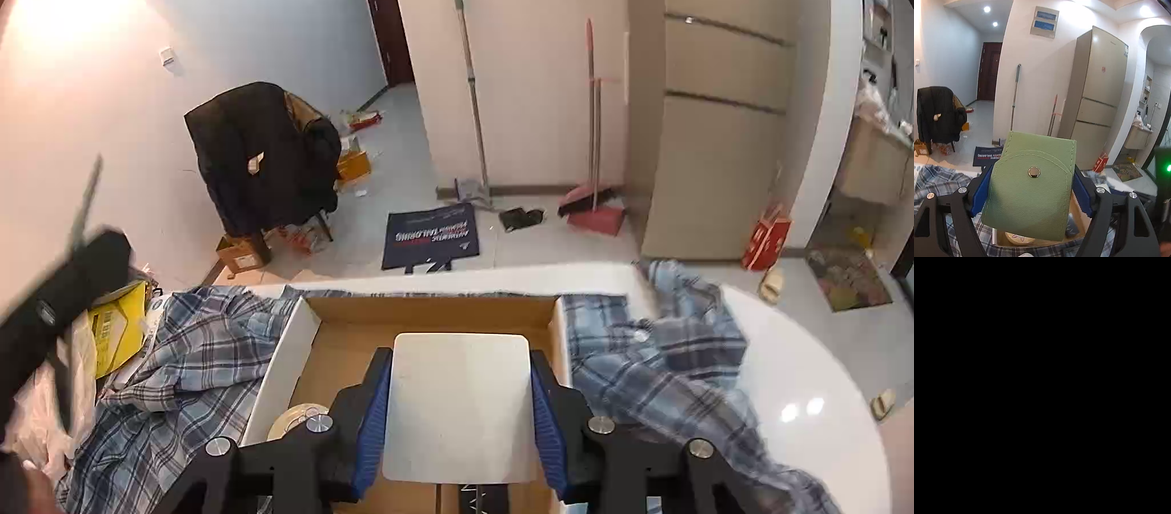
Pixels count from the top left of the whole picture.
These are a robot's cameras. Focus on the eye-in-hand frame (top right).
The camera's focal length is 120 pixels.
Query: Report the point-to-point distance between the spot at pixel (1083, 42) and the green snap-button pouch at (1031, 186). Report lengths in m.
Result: about 1.54 meters
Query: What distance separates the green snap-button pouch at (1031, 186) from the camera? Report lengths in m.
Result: about 0.09 meters
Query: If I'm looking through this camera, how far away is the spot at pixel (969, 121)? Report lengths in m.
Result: about 2.25 meters
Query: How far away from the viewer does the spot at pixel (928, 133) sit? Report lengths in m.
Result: about 0.92 meters
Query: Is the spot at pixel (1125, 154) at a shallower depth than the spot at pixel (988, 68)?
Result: yes
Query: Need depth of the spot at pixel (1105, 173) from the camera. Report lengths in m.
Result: about 1.61 meters
